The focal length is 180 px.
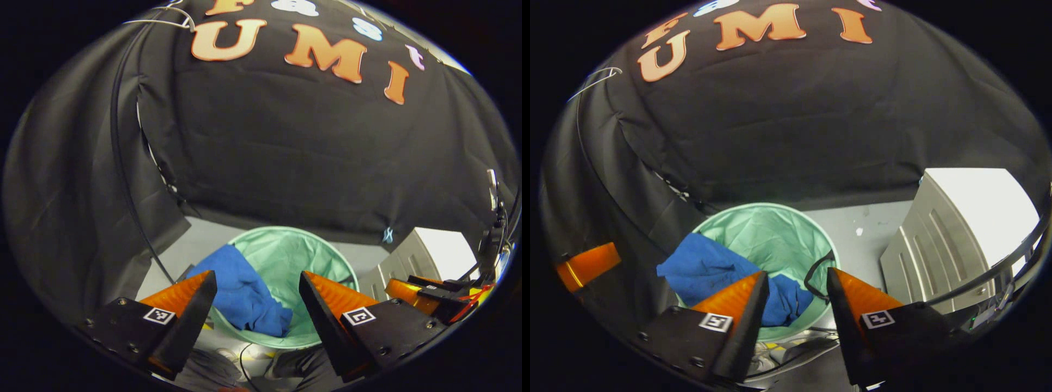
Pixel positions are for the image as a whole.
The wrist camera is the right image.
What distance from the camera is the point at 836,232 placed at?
1224 millimetres

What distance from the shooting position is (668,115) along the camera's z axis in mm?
600

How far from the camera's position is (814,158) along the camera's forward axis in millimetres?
978

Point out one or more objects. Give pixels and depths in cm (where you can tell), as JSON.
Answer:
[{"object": "blue clothes", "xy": [705, 267]}, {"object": "hamper", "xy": [770, 234], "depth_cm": 62.5}]

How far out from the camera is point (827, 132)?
0.86 meters

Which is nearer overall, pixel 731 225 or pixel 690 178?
pixel 731 225

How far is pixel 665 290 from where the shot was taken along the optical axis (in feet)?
2.37

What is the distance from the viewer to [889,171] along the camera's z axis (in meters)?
1.07

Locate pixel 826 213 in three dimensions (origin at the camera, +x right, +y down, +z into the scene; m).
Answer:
(0.274, 0.161, 1.341)

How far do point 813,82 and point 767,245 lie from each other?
2.744 feet

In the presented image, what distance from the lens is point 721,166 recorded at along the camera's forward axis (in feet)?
3.04

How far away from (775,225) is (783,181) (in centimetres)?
52.9

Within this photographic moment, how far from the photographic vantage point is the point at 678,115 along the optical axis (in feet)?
2.04

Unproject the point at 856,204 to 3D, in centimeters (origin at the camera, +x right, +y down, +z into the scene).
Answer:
(51.8, 7.4, 132.7)

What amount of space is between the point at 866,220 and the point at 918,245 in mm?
805

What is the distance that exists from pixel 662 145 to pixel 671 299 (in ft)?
3.34

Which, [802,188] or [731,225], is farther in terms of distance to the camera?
[802,188]
